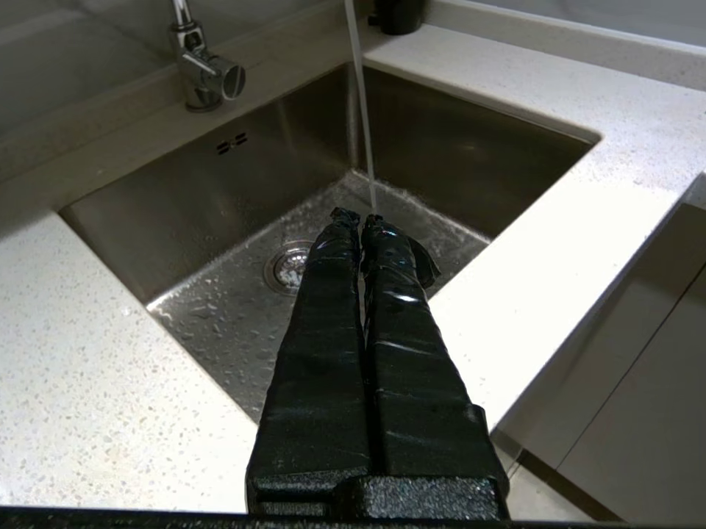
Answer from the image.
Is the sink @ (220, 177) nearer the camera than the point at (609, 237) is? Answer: no
